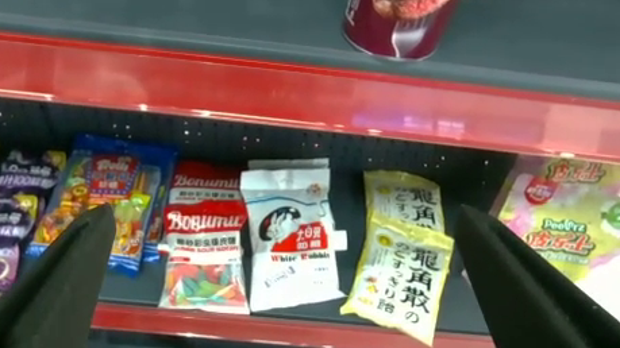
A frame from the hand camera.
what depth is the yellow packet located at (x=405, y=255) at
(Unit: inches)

26.9 in.

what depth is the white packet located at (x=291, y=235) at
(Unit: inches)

26.0 in.

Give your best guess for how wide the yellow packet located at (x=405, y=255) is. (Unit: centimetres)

12.4 cm.

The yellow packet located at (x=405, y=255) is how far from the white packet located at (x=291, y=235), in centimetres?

18.2 cm.

